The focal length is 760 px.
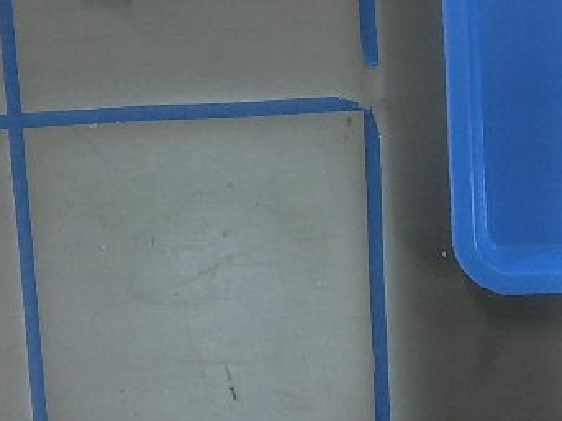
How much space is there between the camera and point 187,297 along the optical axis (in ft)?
1.724

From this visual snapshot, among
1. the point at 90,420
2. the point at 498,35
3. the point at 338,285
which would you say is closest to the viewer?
the point at 498,35

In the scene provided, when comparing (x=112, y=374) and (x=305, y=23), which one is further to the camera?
(x=112, y=374)

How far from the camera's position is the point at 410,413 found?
0.520 m

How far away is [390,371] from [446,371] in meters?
0.037

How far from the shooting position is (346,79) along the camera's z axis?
19.38 inches

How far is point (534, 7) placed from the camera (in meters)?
0.471

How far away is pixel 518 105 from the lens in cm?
48.1

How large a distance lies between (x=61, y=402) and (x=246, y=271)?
163mm

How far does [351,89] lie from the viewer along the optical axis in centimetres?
49.3

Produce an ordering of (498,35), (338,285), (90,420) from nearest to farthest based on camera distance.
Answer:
(498,35) < (338,285) < (90,420)

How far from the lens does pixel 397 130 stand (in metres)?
0.493

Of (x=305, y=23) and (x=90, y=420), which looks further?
(x=90, y=420)

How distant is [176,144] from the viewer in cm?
51.1

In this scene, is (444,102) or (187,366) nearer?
(444,102)

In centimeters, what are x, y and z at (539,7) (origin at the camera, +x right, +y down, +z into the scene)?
(16.4, -12.9, 47.1)

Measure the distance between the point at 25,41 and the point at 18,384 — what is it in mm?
238

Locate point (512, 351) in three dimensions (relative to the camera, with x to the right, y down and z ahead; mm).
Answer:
(155, 94, 506)

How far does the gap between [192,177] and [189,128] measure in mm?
33

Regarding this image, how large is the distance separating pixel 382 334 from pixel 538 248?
0.118m

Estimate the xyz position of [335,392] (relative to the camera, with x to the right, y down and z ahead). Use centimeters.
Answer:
(3.7, 12.4, 52.3)

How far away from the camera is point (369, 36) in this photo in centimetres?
48.7

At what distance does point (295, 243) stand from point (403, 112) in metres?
0.113
